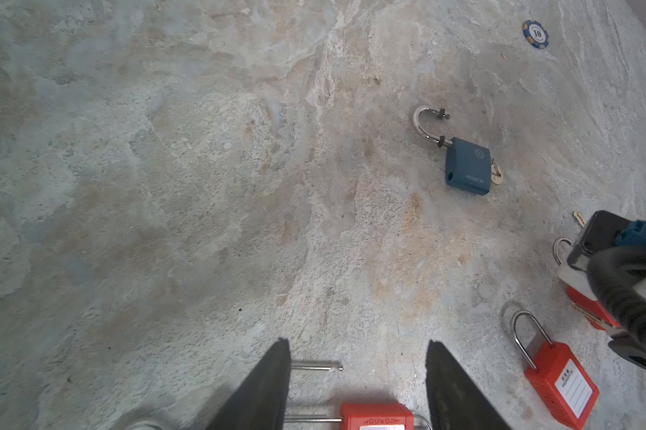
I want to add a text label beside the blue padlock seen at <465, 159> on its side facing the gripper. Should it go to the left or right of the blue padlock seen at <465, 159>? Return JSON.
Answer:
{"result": "left"}
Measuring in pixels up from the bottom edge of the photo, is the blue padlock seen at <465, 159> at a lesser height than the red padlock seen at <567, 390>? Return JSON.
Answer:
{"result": "no"}
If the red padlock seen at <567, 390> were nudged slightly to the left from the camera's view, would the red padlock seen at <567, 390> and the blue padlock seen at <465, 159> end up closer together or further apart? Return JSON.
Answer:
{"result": "closer together"}
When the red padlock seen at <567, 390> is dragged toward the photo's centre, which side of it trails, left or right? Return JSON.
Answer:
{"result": "right"}
